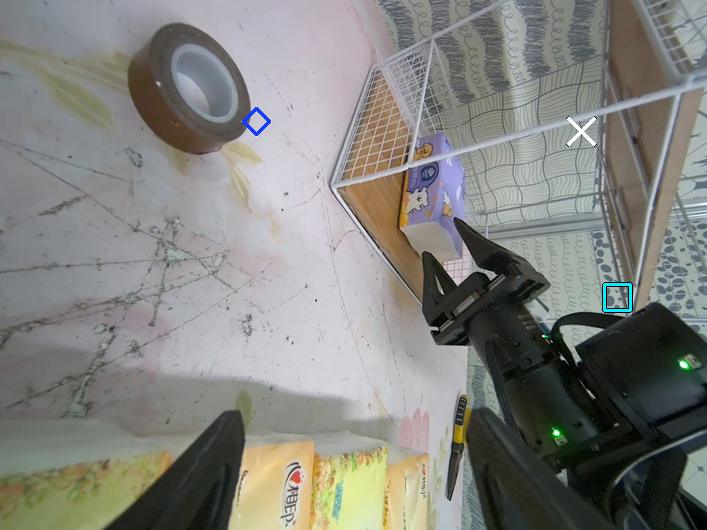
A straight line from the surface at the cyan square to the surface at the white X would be 33.9 cm long.
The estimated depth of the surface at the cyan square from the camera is 62.8 cm.
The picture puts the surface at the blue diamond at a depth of 22.1 cm.
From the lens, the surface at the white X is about 54.2 cm away.
